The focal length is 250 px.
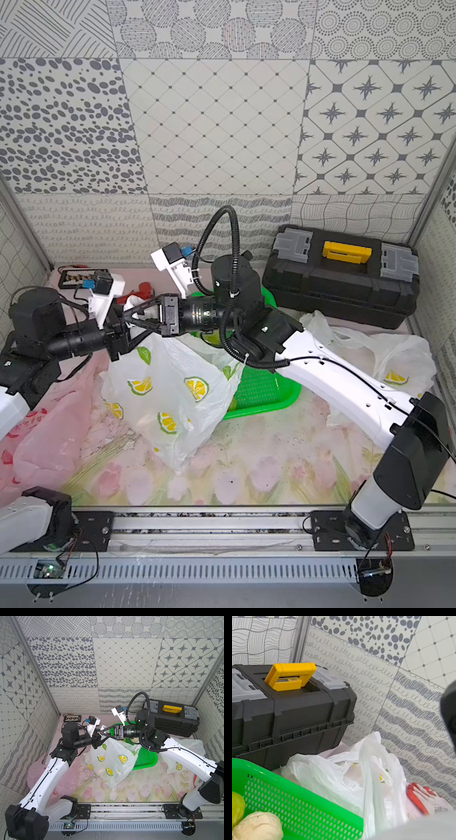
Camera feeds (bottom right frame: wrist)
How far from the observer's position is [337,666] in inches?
33.27

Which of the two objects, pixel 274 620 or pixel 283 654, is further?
pixel 283 654

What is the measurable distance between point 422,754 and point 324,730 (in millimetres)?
341

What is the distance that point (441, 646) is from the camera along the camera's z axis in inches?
27.62

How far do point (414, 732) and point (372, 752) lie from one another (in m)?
0.200

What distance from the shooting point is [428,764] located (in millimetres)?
806

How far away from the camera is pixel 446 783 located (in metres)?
0.797

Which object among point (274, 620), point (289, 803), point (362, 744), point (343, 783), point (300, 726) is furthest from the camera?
point (274, 620)

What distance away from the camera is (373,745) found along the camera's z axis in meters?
0.671

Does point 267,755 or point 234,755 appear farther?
point 267,755

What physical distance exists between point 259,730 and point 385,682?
17.43 inches

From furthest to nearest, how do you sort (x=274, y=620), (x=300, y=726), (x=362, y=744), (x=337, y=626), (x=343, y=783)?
(x=337, y=626)
(x=274, y=620)
(x=362, y=744)
(x=300, y=726)
(x=343, y=783)

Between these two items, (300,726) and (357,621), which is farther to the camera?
(357,621)

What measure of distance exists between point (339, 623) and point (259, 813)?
0.603 m

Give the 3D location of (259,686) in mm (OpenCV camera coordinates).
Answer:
(-183, -81, 531)

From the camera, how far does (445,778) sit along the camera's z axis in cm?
79.4

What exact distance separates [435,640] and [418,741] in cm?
26.7

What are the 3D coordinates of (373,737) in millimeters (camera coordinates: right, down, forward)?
(80, 29, 697)

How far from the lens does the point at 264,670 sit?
1.990 ft

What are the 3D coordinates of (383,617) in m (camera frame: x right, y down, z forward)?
(0.104, -0.280, 0.744)

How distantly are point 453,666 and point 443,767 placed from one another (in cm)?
27.8

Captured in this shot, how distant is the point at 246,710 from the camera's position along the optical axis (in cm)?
45.4

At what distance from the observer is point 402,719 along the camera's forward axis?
0.801 meters
